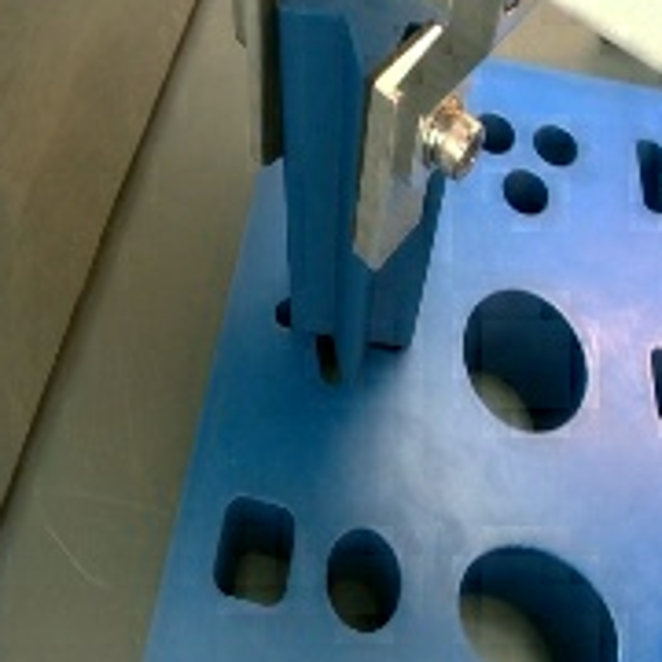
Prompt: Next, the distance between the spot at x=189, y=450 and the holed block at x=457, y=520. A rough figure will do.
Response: 11 cm

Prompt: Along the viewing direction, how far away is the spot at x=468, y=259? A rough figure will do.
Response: 22 cm

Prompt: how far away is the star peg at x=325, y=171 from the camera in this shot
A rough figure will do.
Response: 15 cm

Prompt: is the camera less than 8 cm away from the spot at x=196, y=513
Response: no

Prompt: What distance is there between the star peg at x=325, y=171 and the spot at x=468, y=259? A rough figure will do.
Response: 9 cm

